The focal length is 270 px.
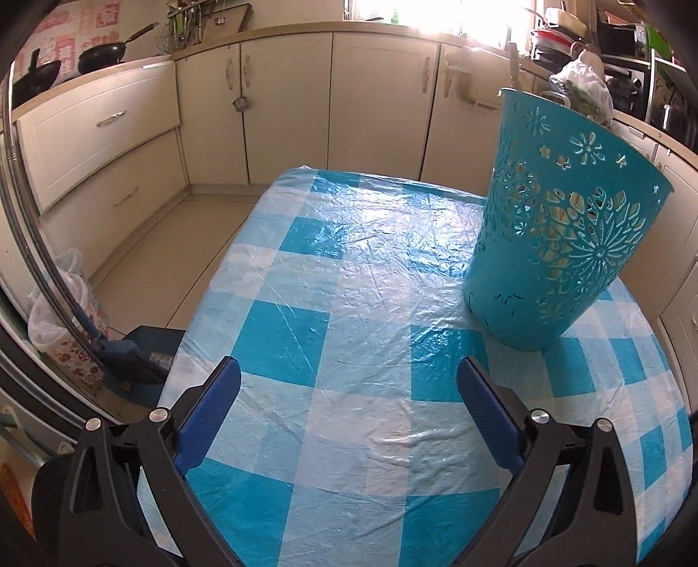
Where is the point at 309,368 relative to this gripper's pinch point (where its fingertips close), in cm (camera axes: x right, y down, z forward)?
(-2.1, 1.5, 2.0)

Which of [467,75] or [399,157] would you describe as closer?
[467,75]

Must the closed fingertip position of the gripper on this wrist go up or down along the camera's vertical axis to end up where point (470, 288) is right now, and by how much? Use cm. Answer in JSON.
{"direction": "up", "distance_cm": 3.1}

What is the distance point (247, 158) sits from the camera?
101.5cm

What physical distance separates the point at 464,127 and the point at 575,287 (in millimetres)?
917

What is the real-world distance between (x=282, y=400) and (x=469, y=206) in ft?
1.016

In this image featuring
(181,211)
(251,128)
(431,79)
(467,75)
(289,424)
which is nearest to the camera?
(289,424)

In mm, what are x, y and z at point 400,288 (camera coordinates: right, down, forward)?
(41, 3, 204)

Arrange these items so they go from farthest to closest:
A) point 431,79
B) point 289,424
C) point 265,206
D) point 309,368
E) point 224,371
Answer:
point 431,79
point 265,206
point 309,368
point 289,424
point 224,371

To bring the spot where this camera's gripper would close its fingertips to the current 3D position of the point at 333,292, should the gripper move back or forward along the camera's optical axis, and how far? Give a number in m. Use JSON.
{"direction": "forward", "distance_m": 0.064}

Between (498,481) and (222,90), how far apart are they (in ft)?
4.164

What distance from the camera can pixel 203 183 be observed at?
44.55 inches

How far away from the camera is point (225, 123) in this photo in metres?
0.897

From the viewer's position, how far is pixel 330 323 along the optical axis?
17.5 centimetres

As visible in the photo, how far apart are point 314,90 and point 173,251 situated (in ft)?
2.620

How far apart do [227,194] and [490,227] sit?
1278 mm

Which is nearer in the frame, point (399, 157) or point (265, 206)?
point (265, 206)

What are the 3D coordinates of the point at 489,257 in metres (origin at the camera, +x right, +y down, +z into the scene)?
(0.093, -0.017, 0.158)

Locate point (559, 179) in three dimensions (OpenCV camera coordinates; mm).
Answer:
(101, -49, 90)

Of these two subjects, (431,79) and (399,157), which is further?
(399,157)

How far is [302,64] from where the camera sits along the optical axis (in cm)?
71.0

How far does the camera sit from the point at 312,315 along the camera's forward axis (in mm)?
179

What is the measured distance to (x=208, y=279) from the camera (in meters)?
0.785

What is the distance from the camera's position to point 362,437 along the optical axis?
12.3 cm

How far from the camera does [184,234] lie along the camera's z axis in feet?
3.121

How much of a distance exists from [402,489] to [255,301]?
15.1 cm

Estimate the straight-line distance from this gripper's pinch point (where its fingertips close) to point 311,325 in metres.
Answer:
0.049
